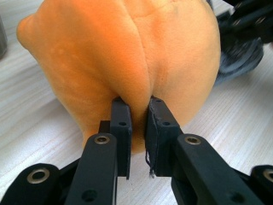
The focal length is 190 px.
Compute the depth of point (72, 90) in camera coordinates. (in metres) Leave out the unit.

0.097

If you stretched a string from the orange plush at (123, 51) straight to point (245, 153), how long would it be? (in metres) Leave out the unit.

0.162

Camera distance of the orange plush at (123, 51)? (in metres) Leave out the unit.

0.079

How far back from the lens is point (39, 27)? (in metres) Leave out the unit.

0.093

